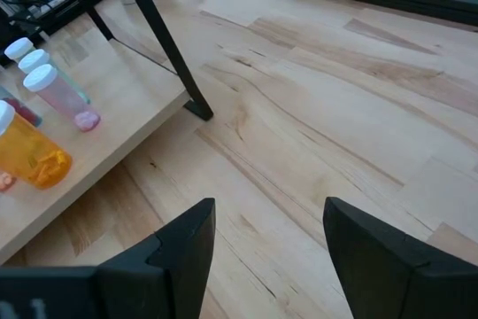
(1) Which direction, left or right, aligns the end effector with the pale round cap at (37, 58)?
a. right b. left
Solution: b
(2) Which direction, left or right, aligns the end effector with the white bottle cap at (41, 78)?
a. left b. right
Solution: a
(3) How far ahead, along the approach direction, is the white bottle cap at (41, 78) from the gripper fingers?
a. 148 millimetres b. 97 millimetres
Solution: a
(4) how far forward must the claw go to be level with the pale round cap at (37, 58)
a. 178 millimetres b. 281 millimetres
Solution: a
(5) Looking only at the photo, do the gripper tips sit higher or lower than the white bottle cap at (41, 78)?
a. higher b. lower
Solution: b
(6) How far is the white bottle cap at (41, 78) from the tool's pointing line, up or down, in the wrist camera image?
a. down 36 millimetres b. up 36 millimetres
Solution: b
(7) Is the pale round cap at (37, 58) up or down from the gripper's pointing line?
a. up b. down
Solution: a
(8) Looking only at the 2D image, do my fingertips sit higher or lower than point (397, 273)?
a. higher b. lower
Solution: a
